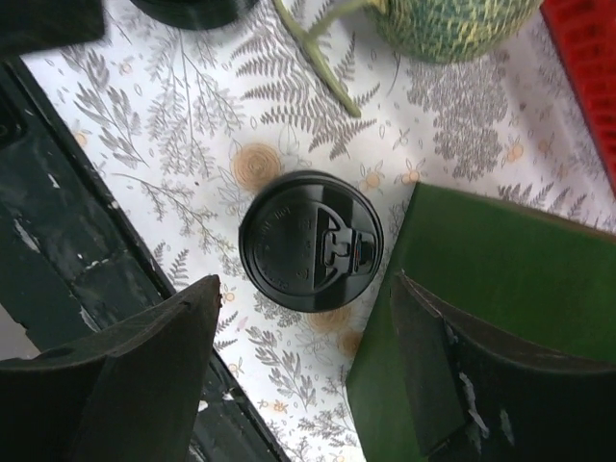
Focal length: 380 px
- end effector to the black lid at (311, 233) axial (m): 0.06
